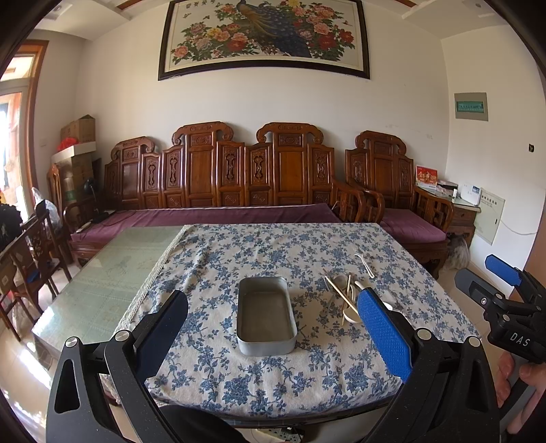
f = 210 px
> Distance, point (100, 258) to point (386, 197)?
(A) 201 cm
(B) 323 cm
(A) 201 cm
> Distance, point (413, 218) to point (255, 200)?
(A) 57 cm
(B) 85 cm
(C) 126 cm
(C) 126 cm
> Distance, point (256, 305) to point (397, 284)?
(A) 45 cm
(B) 9 cm
(C) 21 cm
(A) 45 cm
> Is point (100, 258) further away from the camera than point (306, 385)?
(A) Yes
(B) No
(A) Yes
> Camera-to-point (413, 218) range?
(A) 74 cm
(B) 136 cm
(B) 136 cm
> Which is at a greater distance from the camera, point (256, 305) or point (386, 197)?
(A) point (386, 197)
(B) point (256, 305)
(A) point (386, 197)
